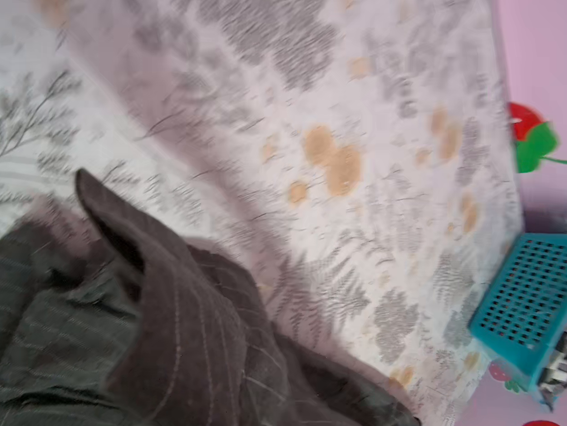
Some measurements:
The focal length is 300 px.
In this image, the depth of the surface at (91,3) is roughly 5.4 inches.
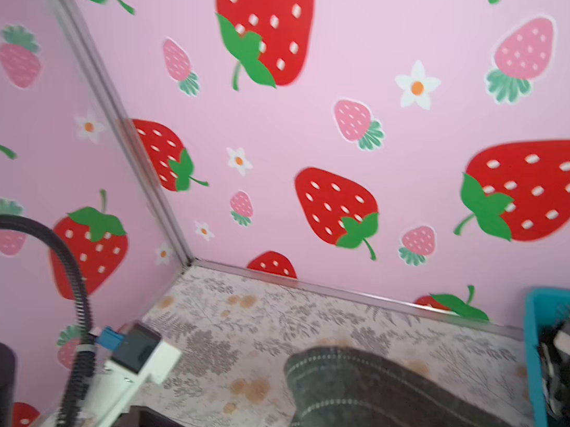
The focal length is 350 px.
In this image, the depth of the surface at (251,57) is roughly 24.2 inches.
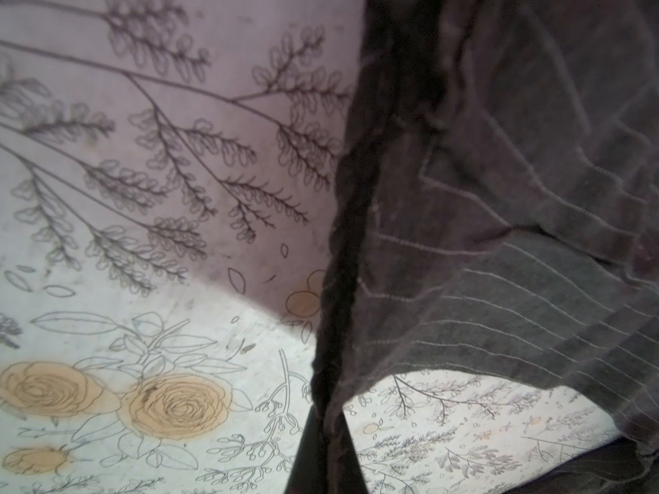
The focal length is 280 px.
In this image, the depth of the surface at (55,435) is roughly 3.9 inches.
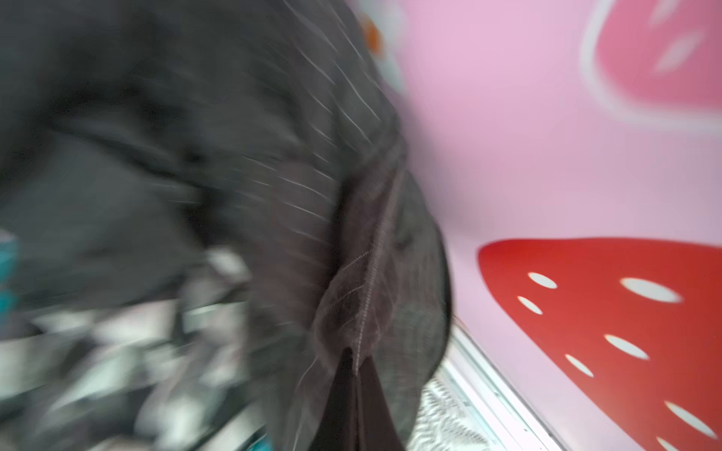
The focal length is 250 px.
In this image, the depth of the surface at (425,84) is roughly 5.9 inches.
